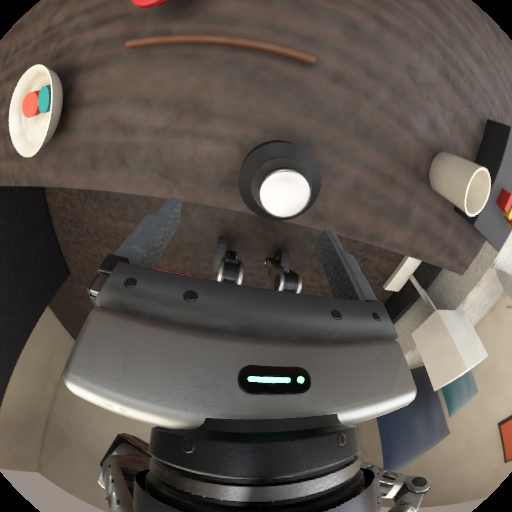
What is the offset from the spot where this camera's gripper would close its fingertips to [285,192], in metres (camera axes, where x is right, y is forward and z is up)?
(0.034, 0.061, 0.046)

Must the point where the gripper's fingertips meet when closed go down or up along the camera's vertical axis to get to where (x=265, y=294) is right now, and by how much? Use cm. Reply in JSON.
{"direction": "down", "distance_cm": 3.7}

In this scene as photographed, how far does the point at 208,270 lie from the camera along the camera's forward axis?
4.498 feet

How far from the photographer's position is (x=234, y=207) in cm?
30.6

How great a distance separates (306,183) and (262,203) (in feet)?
0.177

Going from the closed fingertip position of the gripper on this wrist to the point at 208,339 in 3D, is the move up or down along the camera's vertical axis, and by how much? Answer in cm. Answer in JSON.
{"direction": "down", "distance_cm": 4.6}

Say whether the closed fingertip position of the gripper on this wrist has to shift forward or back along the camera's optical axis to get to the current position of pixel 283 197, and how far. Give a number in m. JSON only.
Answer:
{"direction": "forward", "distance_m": 0.065}

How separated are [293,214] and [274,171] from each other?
0.056 meters

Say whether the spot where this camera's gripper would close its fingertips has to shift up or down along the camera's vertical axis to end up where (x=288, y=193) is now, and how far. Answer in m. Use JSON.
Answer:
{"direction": "up", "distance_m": 0.045}

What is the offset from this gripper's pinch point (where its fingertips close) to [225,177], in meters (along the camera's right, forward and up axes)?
(-0.042, 0.125, 0.090)

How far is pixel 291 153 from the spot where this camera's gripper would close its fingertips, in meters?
0.127

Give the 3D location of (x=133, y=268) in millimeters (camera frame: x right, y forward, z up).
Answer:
(-42, 60, -4)

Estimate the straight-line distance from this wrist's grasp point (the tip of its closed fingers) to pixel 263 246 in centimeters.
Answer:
110.3

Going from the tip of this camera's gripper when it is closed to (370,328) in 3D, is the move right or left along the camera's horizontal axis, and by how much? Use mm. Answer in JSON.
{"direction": "right", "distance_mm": 45}

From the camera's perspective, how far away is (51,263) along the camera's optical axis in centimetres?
111.3

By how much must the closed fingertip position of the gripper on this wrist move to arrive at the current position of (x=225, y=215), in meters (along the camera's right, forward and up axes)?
(-0.171, 0.968, 0.206)

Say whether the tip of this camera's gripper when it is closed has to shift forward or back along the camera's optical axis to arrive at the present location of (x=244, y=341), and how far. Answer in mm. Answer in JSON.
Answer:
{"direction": "back", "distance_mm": 100}

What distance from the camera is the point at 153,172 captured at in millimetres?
264

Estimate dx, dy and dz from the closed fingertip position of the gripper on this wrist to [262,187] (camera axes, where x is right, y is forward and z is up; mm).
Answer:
(9, 58, 50)

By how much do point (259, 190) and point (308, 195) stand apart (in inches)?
2.17
